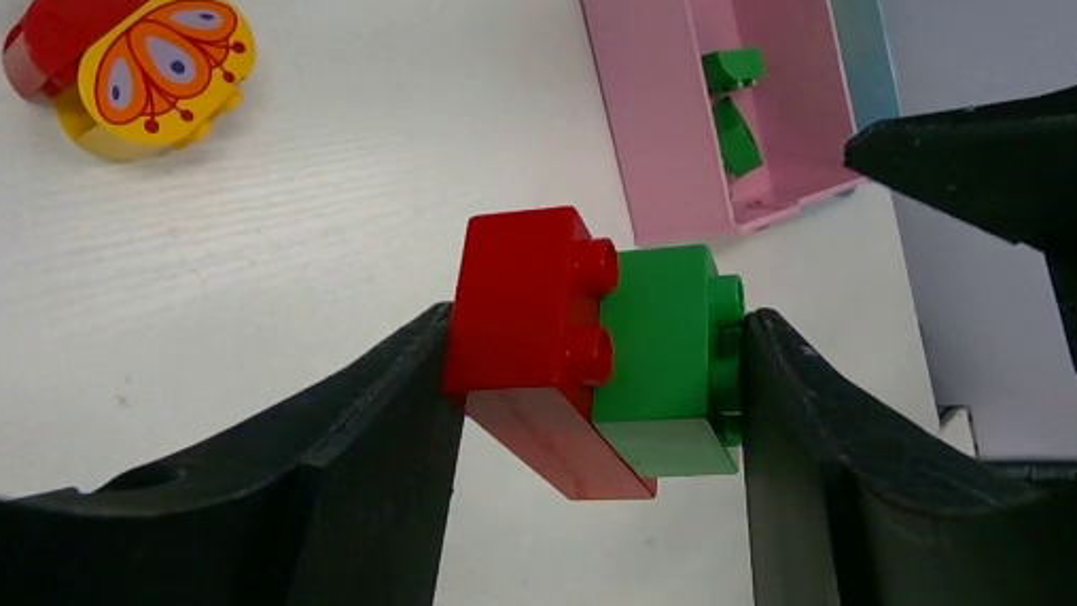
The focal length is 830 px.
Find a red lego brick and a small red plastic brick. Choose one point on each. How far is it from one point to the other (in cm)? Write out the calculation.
Red lego brick: pixel (528, 361), depth ≈ 12.1 cm
Small red plastic brick: pixel (85, 5), depth ≈ 25.4 cm
Difference in the image plane ≈ 17.7 cm
Depth difference = 25.4 − 12.1 = 13.3 cm
Distance = √(difference in the image plane² + depth difference²) = √(17.7² + 13.3²) = 22.1 cm
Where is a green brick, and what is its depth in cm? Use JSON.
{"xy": [668, 407], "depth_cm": 12.9}
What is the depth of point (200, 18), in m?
0.279
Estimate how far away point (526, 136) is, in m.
0.419
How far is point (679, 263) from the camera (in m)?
0.141
